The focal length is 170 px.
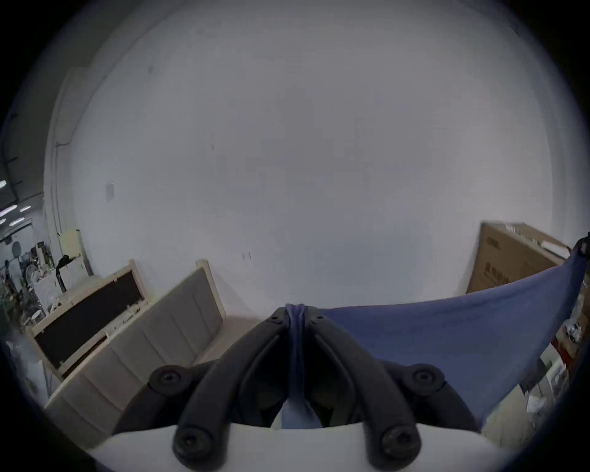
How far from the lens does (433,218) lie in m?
0.635

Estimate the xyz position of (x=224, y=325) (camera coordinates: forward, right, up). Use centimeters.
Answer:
(89.7, -41.8, -52.7)

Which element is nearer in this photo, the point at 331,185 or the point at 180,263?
the point at 331,185

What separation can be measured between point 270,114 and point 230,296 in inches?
38.19

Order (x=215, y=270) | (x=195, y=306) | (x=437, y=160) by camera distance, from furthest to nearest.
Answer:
(x=215, y=270) → (x=195, y=306) → (x=437, y=160)

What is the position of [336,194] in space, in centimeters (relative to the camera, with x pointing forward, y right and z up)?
(68.8, 16.7, 17.4)

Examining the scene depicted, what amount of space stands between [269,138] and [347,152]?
331mm

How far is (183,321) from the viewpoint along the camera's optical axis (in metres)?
0.638

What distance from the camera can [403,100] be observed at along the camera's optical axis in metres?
0.496

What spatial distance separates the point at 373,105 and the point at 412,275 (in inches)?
31.45

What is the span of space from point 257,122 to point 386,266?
2.863 ft

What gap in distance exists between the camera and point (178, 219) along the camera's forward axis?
86.1 centimetres

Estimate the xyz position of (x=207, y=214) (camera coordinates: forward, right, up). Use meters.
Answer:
(0.817, -0.450, 0.117)

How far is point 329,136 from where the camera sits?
0.619 m

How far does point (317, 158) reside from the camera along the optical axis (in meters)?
0.657

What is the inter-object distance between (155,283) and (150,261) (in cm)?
19.6

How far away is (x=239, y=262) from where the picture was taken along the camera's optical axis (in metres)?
0.867

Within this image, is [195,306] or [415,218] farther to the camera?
[195,306]

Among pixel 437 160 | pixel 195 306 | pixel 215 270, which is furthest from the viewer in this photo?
pixel 215 270

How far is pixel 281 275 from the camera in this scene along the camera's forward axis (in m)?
0.846

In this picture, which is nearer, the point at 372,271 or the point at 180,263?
the point at 372,271

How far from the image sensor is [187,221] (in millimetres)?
851

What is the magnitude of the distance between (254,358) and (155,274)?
148.0 centimetres
